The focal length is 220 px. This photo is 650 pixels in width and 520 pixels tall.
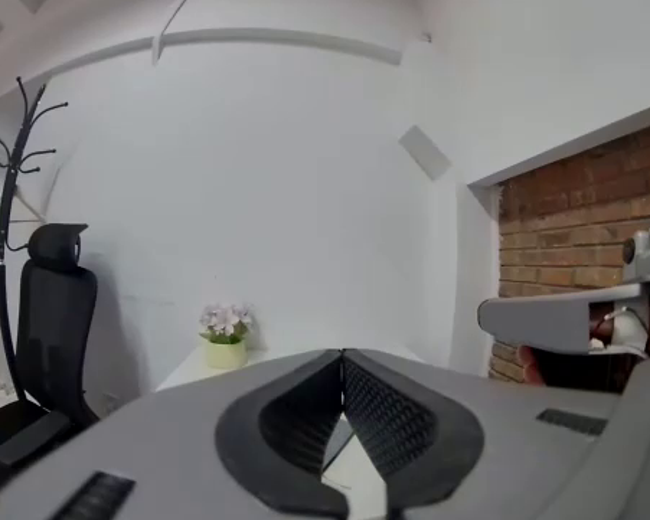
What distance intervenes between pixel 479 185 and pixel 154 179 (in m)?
1.329

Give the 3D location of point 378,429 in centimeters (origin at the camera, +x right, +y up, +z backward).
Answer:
(2.0, -6.8, -7.4)

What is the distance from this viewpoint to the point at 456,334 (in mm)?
733

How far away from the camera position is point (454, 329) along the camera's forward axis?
73.2 centimetres

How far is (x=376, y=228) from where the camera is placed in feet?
2.795

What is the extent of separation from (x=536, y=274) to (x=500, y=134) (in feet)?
1.647

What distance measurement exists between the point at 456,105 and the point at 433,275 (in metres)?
0.777

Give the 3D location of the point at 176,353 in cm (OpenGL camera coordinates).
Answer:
(-59.5, -38.3, -76.7)

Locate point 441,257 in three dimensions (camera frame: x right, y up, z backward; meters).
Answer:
(0.475, 0.005, -0.815)

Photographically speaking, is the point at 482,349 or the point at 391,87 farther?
the point at 391,87

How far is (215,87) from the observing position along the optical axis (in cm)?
77.0

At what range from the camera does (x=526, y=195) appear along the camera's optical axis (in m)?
0.583

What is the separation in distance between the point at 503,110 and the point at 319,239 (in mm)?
827

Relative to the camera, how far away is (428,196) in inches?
34.60

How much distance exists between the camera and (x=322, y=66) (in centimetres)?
82.2

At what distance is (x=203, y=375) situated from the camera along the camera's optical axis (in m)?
0.575

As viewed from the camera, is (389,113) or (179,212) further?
(389,113)

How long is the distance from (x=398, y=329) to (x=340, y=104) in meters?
1.022

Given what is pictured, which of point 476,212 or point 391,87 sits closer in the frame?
point 476,212

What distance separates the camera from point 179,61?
0.741m

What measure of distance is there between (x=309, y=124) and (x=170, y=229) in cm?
71.0
